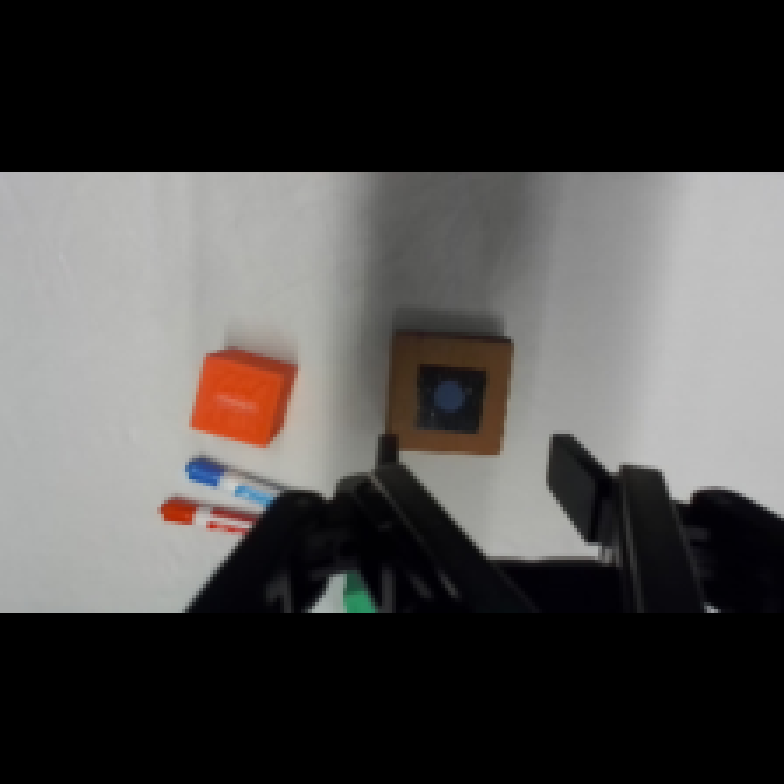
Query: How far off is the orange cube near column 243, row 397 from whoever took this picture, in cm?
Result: 30.1 centimetres.
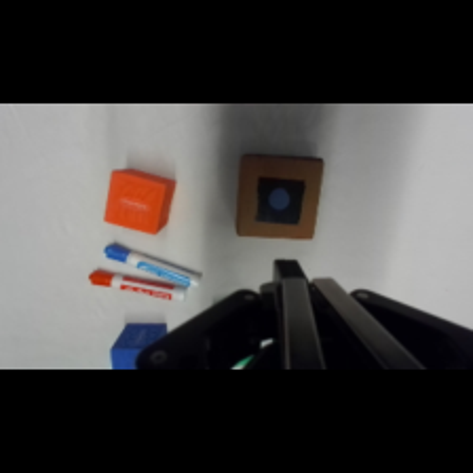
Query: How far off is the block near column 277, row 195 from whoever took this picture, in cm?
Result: 27.9 centimetres.
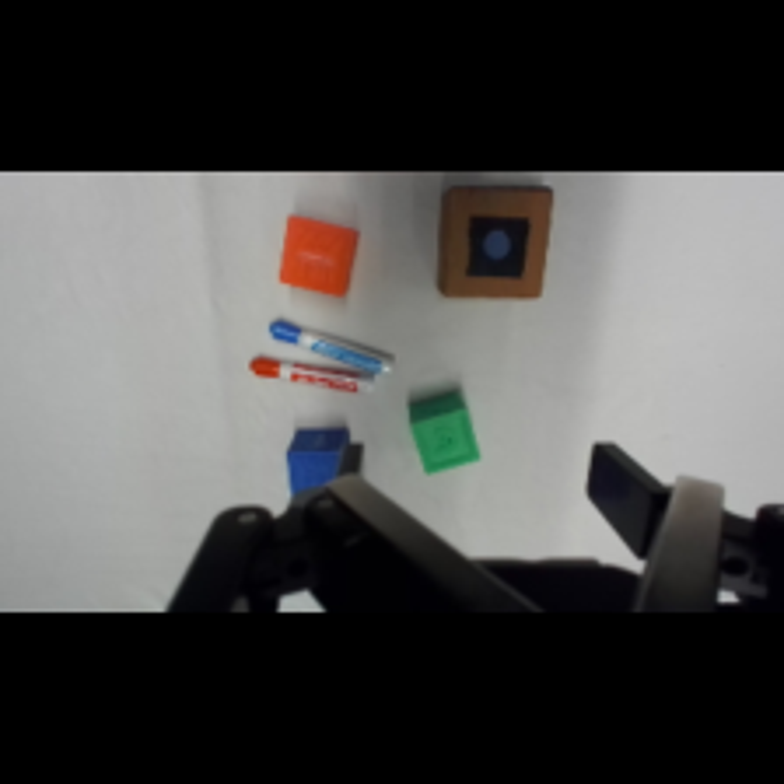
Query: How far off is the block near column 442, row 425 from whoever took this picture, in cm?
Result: 40.9 centimetres.
